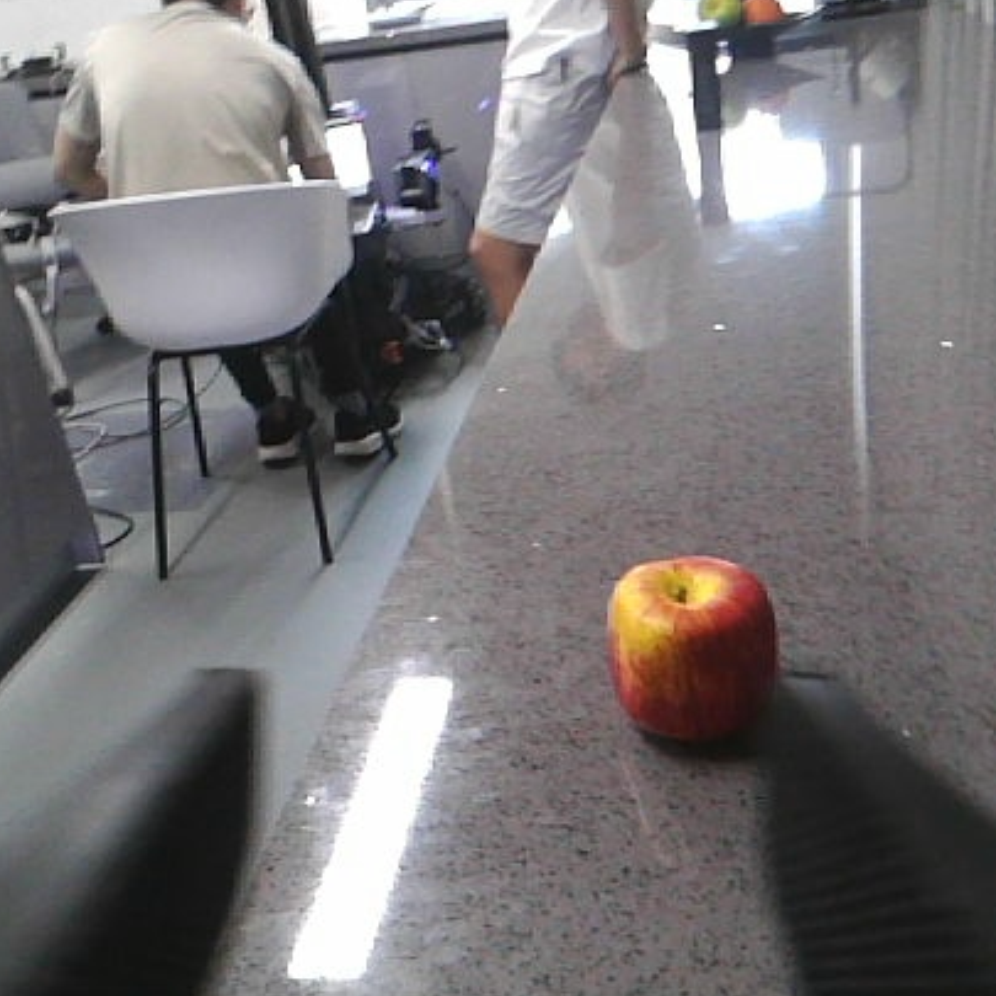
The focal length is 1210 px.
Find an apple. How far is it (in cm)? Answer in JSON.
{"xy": [694, 628], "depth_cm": 47.3}
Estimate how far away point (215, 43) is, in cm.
249.3
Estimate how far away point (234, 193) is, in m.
2.272
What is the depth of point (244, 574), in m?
2.560
